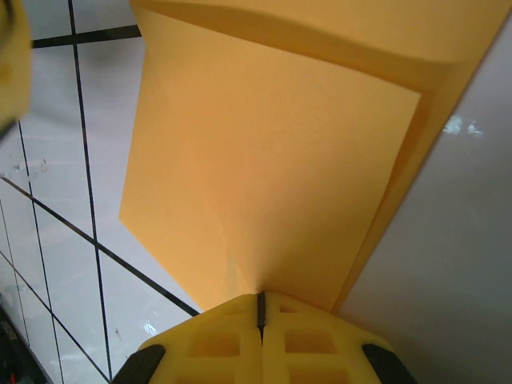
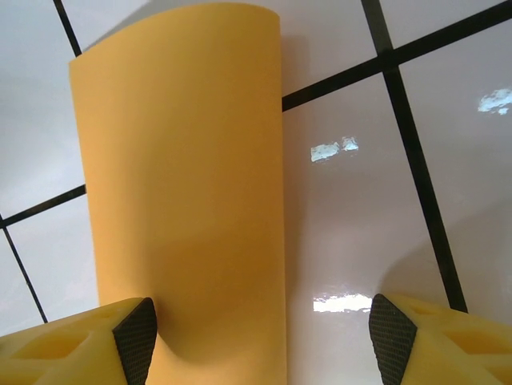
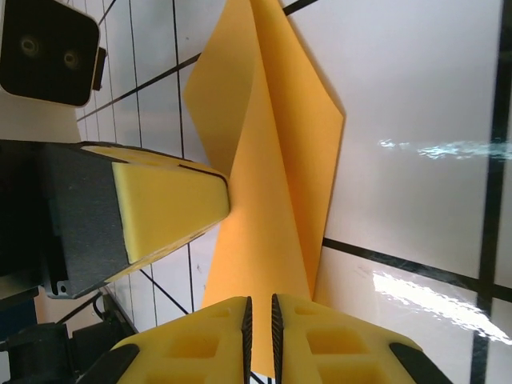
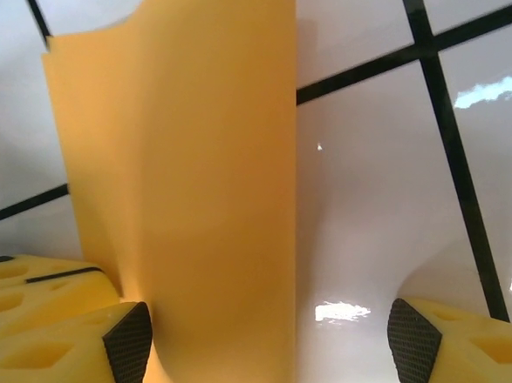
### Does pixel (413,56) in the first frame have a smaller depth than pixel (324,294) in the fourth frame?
Yes

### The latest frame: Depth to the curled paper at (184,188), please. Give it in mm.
91 millimeters

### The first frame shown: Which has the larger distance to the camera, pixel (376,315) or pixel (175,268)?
Pixel (175,268)

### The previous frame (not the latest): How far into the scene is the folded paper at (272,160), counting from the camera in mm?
135 millimeters

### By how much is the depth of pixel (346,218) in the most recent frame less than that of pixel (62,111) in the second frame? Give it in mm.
36 millimeters

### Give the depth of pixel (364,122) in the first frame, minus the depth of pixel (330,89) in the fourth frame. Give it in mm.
-21 millimeters

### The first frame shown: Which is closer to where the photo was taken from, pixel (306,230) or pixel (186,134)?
Pixel (306,230)

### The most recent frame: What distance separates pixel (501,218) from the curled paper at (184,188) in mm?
79 millimeters

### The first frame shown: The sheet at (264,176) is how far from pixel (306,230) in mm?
18 millimeters

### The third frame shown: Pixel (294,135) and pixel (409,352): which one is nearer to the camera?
Pixel (409,352)

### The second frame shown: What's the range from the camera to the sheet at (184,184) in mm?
89 millimeters

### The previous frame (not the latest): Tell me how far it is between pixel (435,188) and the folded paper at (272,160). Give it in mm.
63 millimeters

